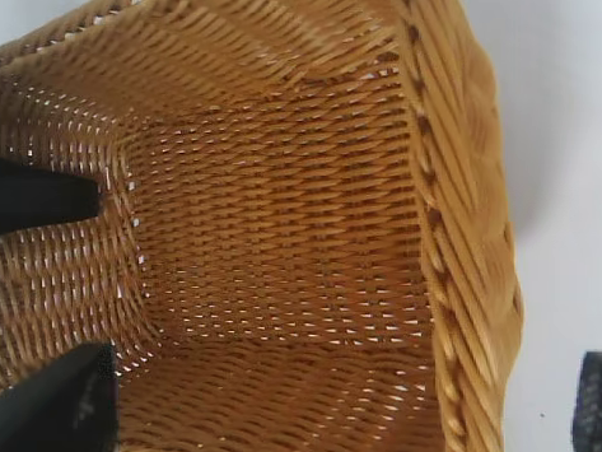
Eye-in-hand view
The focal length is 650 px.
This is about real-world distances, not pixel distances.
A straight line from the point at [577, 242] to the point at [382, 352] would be 10.9 cm long.
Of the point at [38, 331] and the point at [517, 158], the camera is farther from the point at [38, 331].
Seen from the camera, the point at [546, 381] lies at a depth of 26.6 cm.
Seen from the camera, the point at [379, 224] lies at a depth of 31.5 cm.
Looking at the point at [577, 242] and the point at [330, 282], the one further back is the point at [330, 282].
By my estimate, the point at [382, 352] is 31.7 cm from the camera.
